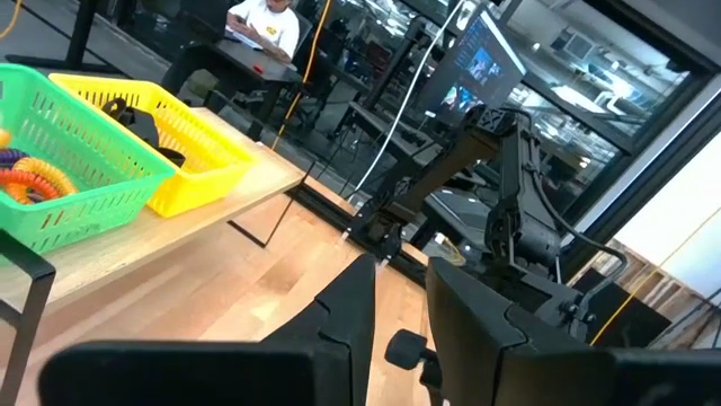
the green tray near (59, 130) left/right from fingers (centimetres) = left: 26.4
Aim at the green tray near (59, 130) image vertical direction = up
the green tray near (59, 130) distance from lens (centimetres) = 30.0
